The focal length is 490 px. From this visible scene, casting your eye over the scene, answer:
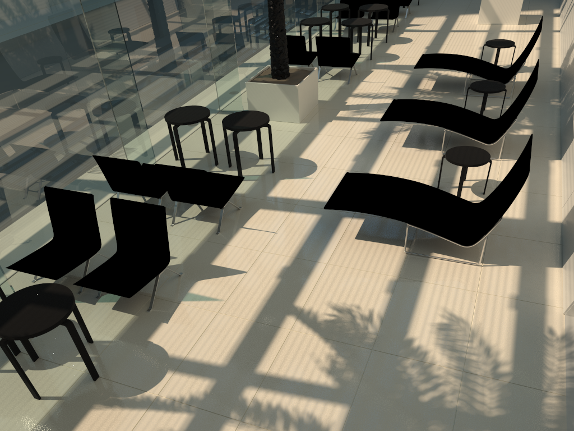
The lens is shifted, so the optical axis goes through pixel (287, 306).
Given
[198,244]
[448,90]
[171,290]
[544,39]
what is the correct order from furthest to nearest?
[544,39] > [448,90] > [198,244] > [171,290]

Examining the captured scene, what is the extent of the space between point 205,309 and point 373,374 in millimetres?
1900

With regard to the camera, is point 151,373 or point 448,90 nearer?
point 151,373

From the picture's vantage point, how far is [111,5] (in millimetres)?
5787

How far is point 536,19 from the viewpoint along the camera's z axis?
12896 mm

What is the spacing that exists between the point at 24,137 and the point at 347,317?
4197 millimetres

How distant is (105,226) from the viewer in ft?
21.4

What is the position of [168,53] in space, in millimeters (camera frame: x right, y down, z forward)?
(-1849, -3949, 7622)

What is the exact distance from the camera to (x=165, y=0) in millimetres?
7309

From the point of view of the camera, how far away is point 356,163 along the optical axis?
7.43m

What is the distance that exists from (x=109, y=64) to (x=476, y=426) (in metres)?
6.08

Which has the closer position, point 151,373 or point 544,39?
point 151,373

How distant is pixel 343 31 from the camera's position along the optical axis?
13290 mm

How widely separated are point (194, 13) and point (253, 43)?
2.24 m

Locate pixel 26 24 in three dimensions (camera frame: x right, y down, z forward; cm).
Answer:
(-283, -307, 532)

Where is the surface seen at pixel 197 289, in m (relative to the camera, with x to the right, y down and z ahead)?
(-0.99, -0.18, 5.40)

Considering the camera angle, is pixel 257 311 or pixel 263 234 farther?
pixel 263 234

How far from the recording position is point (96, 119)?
257 inches

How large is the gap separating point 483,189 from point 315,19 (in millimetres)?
7103

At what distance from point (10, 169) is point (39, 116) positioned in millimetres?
739

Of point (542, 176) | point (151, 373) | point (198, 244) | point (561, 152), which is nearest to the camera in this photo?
point (151, 373)

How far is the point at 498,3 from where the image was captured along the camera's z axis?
12485mm

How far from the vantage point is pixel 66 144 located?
615cm
